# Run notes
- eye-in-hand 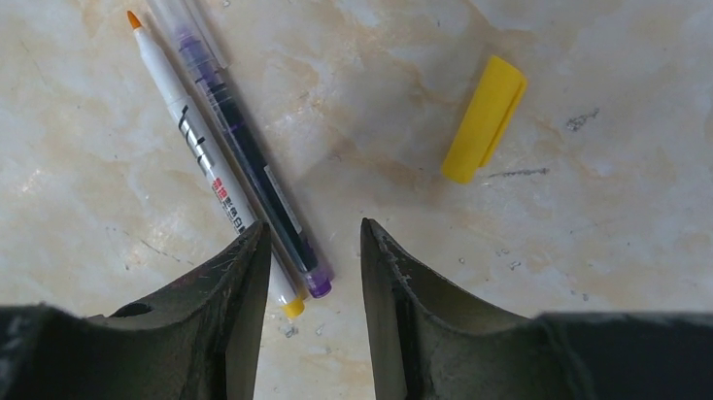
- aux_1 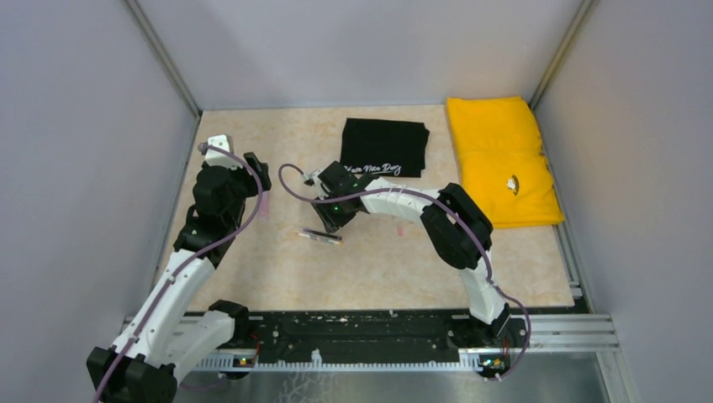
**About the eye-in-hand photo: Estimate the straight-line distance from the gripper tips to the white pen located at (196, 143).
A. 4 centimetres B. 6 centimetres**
B

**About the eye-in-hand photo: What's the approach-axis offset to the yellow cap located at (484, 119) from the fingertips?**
2 centimetres.

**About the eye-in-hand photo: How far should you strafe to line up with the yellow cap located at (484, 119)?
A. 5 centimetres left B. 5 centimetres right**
B

